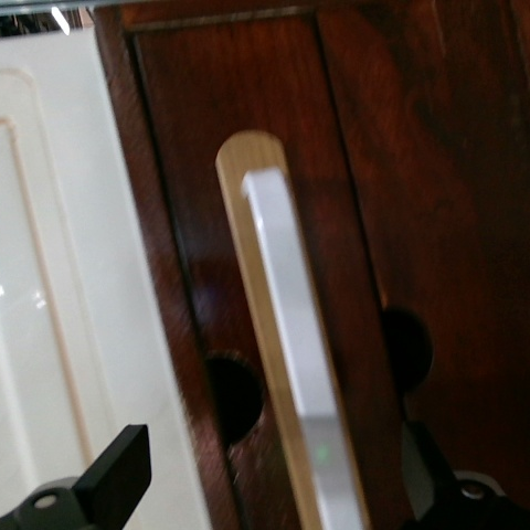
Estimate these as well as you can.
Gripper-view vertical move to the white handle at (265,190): Up
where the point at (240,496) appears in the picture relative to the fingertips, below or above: Below
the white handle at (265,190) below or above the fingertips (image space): Above
